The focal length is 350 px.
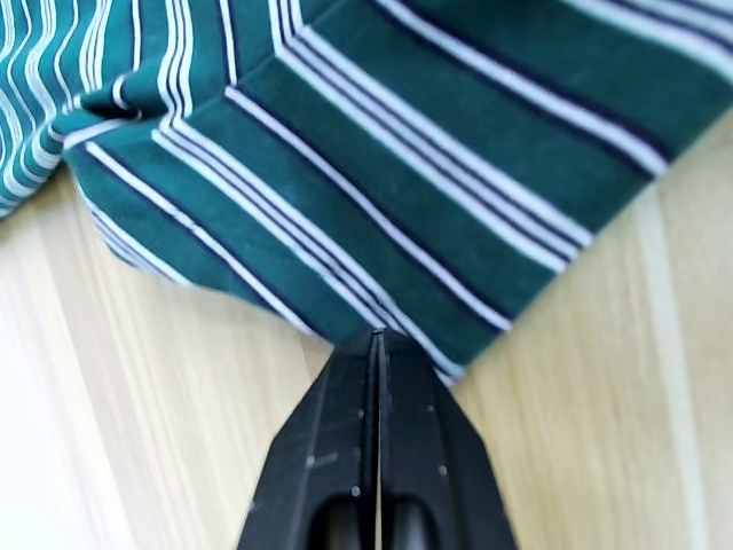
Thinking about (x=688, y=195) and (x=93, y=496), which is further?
(x=93, y=496)

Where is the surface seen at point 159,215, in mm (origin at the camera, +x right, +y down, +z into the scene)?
(-70, -27, 115)

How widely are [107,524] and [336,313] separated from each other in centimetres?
20.8

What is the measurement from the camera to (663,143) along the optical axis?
6.5cm

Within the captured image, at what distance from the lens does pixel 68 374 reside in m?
0.184

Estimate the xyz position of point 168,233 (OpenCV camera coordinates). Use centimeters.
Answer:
(-6.8, -2.2, 11.6)

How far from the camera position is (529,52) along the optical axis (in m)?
0.070

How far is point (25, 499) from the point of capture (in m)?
0.240

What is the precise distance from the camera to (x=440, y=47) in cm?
7.6

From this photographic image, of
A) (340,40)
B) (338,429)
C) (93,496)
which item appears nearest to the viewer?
(338,429)

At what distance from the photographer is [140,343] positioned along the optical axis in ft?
0.497

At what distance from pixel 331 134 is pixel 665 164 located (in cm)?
7.2

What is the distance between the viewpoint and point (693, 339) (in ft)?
0.225

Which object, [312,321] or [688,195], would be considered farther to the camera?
[312,321]

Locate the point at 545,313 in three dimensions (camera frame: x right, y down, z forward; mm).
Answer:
(40, 3, 79)

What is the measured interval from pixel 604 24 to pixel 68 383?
10.17 inches

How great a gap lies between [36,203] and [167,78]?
118 millimetres

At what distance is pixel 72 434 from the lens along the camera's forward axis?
7.59 inches

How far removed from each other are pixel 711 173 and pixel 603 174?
0.056ft

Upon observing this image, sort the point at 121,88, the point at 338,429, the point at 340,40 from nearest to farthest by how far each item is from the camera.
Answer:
1. the point at 338,429
2. the point at 340,40
3. the point at 121,88

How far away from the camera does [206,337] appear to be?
0.423ft

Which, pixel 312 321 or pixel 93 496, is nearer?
pixel 312 321

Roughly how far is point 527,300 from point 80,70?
173 mm
